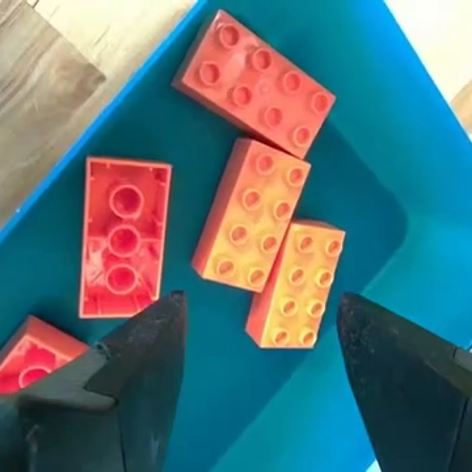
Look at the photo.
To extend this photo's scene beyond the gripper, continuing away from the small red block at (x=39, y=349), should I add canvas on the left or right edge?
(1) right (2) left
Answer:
1
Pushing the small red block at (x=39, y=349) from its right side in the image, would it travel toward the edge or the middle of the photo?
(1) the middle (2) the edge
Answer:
2
